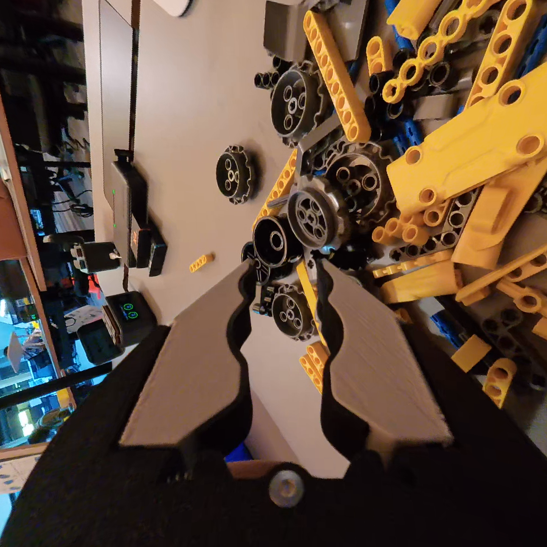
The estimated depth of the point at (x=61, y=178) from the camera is 382.9 centimeters.
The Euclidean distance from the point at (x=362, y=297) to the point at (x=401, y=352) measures 2.7 centimeters.
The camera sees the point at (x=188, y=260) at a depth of 33.3 centimeters.
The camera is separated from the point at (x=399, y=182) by 12.2 centimeters.
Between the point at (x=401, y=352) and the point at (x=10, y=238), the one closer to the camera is the point at (x=401, y=352).
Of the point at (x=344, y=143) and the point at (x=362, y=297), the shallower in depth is the point at (x=362, y=297).
